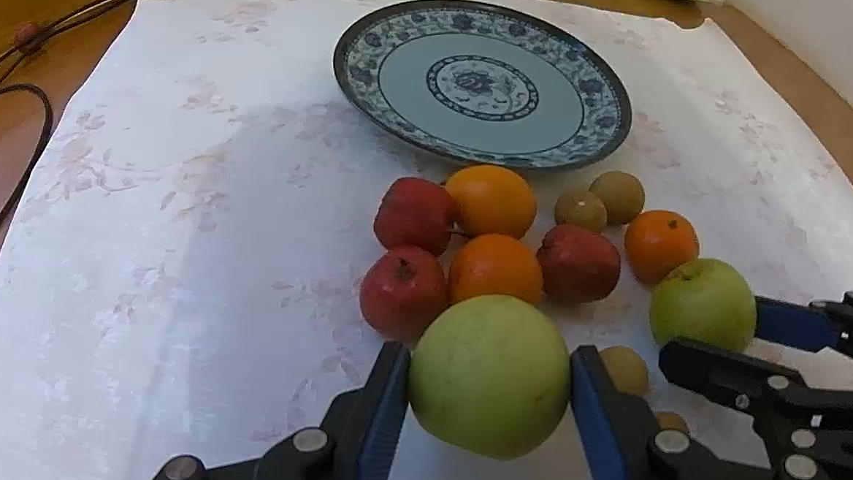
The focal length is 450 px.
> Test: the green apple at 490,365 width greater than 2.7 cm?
Yes
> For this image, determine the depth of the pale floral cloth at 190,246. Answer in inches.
Approximately 6.2 in
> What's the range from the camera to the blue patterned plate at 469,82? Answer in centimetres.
Approximately 25.7 cm
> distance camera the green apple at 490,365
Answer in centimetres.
Approximately 10.3 cm
